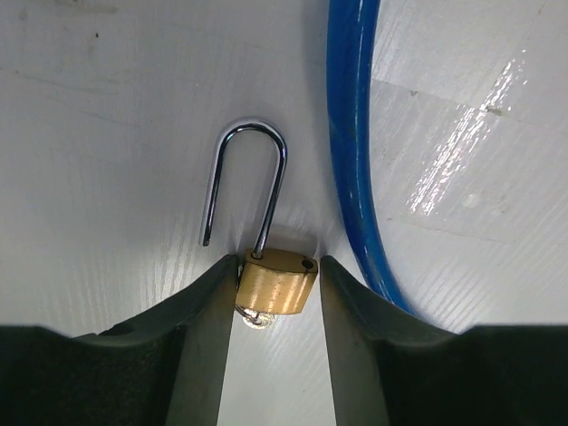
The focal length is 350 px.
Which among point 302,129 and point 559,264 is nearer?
point 302,129

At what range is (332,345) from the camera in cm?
11.2

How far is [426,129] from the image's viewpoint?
0.116m

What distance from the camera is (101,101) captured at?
109 millimetres

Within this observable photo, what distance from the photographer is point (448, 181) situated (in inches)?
5.07

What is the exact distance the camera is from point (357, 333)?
7.5 centimetres

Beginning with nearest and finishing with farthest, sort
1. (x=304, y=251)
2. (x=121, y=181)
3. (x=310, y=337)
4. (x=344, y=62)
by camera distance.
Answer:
(x=344, y=62) → (x=121, y=181) → (x=304, y=251) → (x=310, y=337)

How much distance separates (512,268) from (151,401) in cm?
16.1

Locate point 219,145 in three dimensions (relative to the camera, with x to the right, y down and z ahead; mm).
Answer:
(-21, -22, 117)

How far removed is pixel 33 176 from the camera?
125 mm

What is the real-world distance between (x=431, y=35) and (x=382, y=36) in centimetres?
1.4

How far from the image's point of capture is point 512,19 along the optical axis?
0.096m

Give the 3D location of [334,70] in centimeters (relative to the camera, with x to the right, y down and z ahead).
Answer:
(1.4, -3.9, 9.7)

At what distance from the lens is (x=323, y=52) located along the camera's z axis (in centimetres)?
10.0

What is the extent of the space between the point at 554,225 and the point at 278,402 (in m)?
0.194

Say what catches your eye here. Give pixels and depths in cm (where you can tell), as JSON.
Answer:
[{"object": "small silver key", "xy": [258, 318]}, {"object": "blue cable", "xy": [351, 140]}, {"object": "small brass padlock", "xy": [276, 284], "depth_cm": 13.6}]

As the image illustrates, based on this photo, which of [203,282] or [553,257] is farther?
[553,257]
